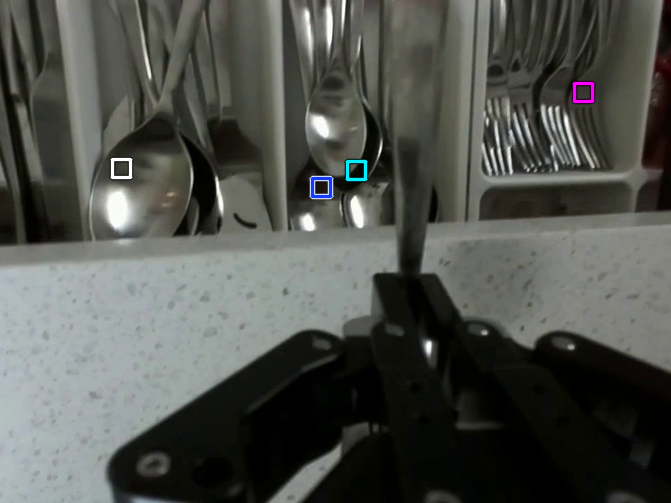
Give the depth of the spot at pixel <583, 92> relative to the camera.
Approximately 37.3cm.
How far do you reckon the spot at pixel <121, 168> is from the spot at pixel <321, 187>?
Approximately 12.3cm.
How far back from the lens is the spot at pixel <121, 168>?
Approximately 29.7cm.
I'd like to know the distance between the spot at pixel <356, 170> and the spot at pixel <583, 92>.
Approximately 17.8cm.
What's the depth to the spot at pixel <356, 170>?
Approximately 32.8cm.
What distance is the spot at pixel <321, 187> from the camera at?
Approximately 33.4cm.
